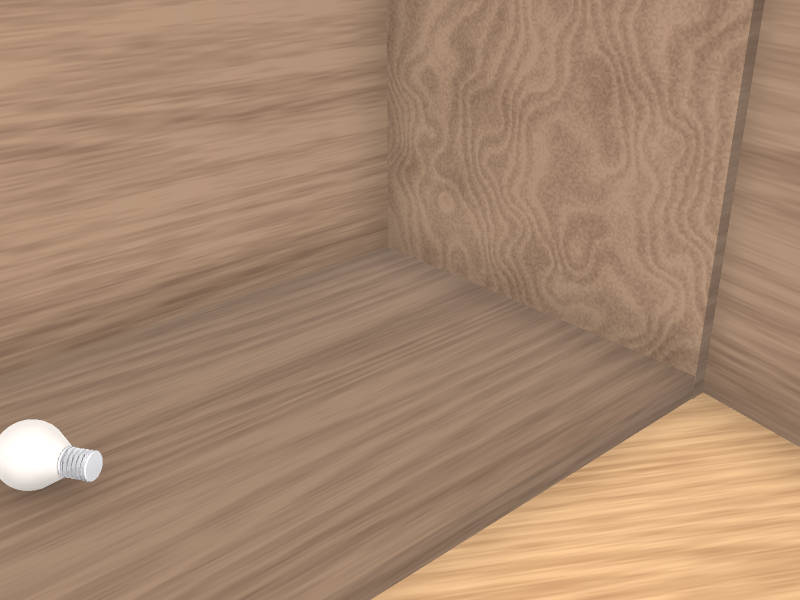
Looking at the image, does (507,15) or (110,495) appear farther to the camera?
(507,15)

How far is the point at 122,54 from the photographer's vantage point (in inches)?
19.52

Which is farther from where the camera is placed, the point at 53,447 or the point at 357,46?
the point at 357,46

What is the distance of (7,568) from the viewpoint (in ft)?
1.201

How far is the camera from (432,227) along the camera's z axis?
0.635 m

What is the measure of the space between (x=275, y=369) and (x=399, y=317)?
0.095 meters

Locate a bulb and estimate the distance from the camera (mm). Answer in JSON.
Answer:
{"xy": [43, 457], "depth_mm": 397}

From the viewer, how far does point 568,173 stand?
20.92 inches

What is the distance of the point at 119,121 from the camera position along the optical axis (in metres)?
0.507

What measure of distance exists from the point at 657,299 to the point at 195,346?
265mm

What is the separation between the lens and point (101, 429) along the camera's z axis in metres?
0.457

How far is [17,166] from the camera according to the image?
1.565ft

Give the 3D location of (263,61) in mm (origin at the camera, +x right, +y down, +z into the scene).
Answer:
(-83, -144, 556)

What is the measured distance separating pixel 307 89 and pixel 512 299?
0.188 metres

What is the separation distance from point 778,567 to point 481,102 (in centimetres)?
31.5

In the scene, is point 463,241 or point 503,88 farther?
point 463,241

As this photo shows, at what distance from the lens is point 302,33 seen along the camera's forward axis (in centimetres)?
56.9

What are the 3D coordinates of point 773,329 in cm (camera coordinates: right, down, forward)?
(18.7, 1.5, 46.2)
